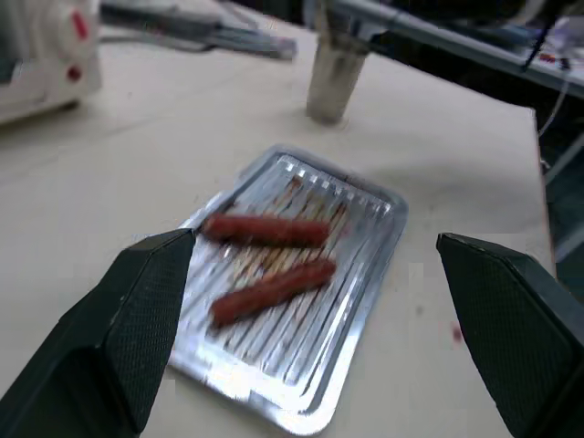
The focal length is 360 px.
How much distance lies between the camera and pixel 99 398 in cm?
6.1

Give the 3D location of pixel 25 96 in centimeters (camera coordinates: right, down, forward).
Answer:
(-22.1, -10.4, 29.7)

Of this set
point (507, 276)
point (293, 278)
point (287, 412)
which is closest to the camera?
point (507, 276)

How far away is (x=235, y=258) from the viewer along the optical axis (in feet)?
0.78

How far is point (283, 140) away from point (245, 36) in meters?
0.28

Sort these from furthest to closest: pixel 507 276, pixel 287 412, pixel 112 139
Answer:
pixel 112 139
pixel 287 412
pixel 507 276

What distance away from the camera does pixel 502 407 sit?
7.2 centimetres

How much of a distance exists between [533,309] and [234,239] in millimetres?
203

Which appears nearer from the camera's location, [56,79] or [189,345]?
[189,345]

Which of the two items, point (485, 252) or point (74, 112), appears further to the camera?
point (74, 112)

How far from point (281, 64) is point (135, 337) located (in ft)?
1.66

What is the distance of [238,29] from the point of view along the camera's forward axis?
1.798ft

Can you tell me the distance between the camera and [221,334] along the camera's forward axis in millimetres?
199

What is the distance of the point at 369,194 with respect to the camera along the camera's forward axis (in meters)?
0.32

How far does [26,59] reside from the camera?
0.28 metres

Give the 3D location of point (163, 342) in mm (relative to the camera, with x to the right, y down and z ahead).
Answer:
(-28, 27, 79)

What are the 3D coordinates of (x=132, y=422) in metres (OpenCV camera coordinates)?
(-0.029, 0.037, 0.066)

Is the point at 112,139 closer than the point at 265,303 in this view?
No

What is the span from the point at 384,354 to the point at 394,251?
90 mm

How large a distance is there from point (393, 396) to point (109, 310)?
0.18 meters

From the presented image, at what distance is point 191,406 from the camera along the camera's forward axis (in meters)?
0.17

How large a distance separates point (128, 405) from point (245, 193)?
229mm

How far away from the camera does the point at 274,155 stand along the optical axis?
331mm
